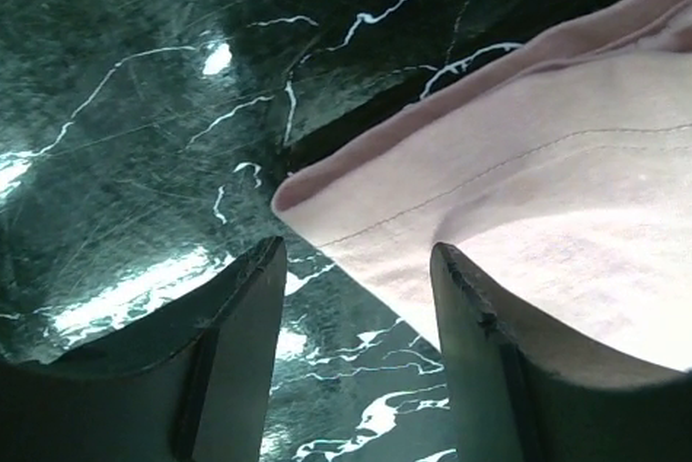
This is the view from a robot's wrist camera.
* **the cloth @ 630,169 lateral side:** Right
